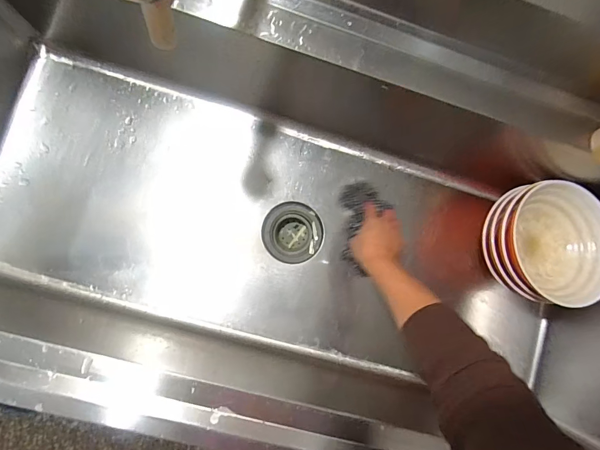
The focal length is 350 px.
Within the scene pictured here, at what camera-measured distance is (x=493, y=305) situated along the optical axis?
0.71 metres

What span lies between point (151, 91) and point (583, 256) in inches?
32.37

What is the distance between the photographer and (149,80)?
0.64 m

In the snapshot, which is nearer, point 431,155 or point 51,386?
point 51,386

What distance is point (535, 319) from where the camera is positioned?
70.3cm

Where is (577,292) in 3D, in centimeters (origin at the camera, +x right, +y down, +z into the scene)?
(46.1, 11.2, 58.4)

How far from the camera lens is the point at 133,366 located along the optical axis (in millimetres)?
388

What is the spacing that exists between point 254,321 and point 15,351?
34.5 centimetres

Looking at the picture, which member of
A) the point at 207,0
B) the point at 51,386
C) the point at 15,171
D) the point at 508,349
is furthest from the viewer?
the point at 508,349

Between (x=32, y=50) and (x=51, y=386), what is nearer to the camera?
(x=51, y=386)

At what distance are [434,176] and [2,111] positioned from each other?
2.593ft

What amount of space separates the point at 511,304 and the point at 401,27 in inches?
22.43

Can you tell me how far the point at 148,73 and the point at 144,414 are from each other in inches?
22.15

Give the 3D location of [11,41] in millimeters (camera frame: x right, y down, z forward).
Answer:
(-473, -300, 570)

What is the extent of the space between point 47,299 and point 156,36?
50.2 centimetres

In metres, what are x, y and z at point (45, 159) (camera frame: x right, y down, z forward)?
(-0.448, -0.115, 0.609)

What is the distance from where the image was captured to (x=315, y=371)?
60.6cm

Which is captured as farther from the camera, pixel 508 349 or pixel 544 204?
pixel 508 349

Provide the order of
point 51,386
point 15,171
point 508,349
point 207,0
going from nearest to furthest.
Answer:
point 51,386
point 207,0
point 15,171
point 508,349

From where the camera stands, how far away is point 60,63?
2.040 feet

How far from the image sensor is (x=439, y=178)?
694 mm

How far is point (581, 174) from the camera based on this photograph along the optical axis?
577mm

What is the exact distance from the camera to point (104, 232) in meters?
0.62
